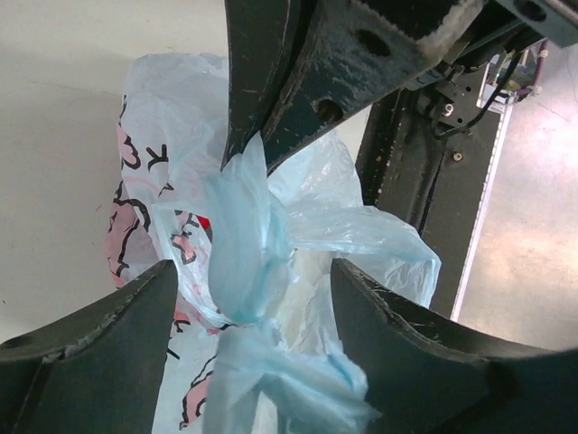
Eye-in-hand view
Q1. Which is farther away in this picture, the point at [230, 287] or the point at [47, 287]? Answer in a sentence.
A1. Of the point at [230, 287] and the point at [47, 287], the one with the larger depth is the point at [47, 287].

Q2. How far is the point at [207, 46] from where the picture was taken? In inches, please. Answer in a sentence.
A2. Looking through the camera, the point at [207, 46] is about 16.4 in away.

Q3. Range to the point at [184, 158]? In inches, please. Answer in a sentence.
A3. The depth of the point at [184, 158] is 6.9 in.

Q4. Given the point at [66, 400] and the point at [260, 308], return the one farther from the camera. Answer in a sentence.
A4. Comparing the point at [66, 400] with the point at [260, 308], the object at greater depth is the point at [260, 308].

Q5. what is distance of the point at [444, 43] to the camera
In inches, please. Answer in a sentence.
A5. From where the picture was taken, the point at [444, 43] is about 2.6 in away.

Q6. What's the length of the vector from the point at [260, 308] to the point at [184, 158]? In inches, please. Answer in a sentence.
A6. A string stretched from the point at [260, 308] to the point at [184, 158] would measure 3.8 in.

